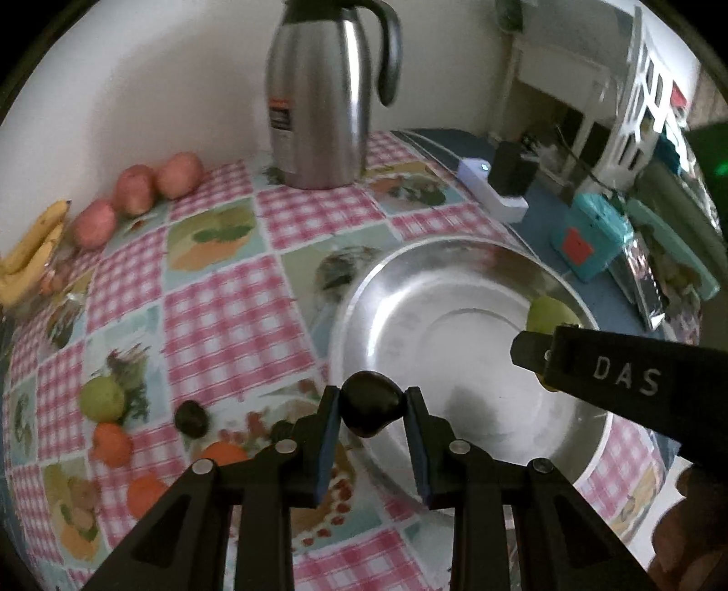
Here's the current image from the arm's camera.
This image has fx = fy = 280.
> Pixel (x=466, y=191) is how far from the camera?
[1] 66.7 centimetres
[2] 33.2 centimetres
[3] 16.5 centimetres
2
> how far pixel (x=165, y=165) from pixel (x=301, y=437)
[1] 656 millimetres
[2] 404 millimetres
2
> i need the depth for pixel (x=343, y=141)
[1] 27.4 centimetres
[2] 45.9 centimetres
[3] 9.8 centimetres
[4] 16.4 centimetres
1
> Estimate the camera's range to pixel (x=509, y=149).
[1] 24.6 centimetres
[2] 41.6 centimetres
1
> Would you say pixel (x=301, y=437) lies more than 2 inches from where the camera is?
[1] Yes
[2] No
1
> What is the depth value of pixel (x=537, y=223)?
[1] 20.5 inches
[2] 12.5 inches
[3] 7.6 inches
2
